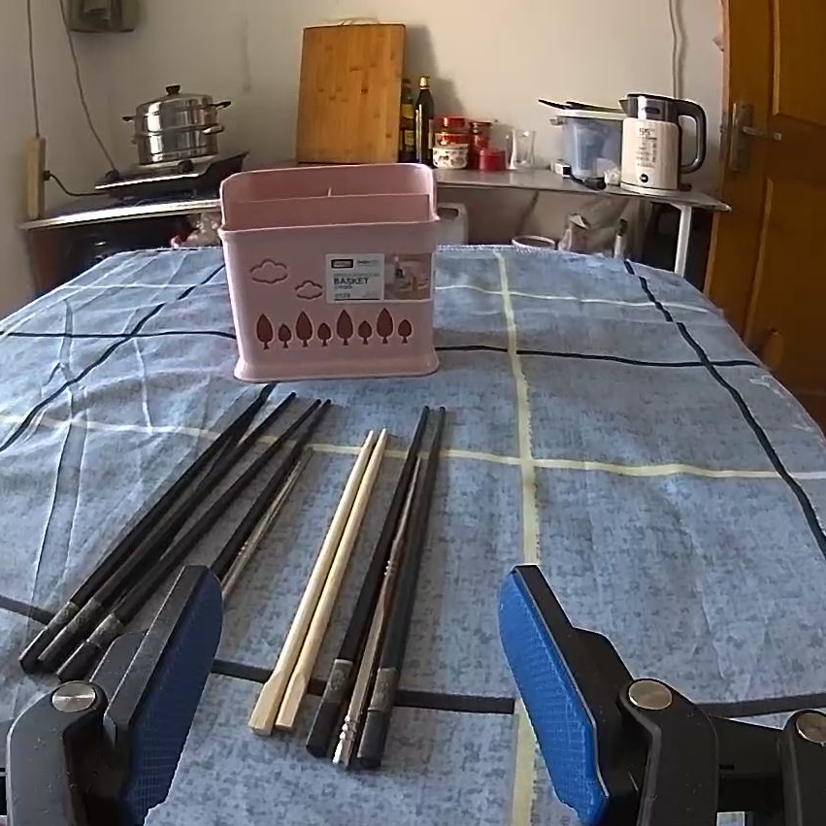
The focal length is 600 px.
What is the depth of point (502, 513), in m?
0.279
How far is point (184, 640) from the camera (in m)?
0.093
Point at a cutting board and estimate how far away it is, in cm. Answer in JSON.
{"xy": [351, 64], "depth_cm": 149.0}
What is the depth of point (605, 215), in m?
1.460
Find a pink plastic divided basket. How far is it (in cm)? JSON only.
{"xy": [330, 252], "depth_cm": 37.8}
